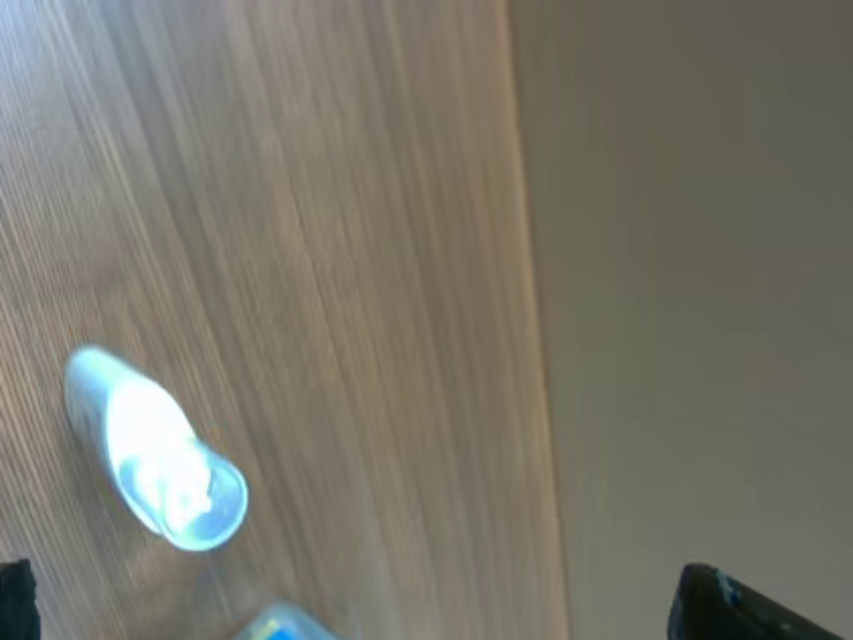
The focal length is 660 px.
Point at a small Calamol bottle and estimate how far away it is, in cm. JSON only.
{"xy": [183, 487], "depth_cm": 21.2}
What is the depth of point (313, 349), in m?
0.386
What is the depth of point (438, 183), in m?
0.419
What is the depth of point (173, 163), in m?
0.325
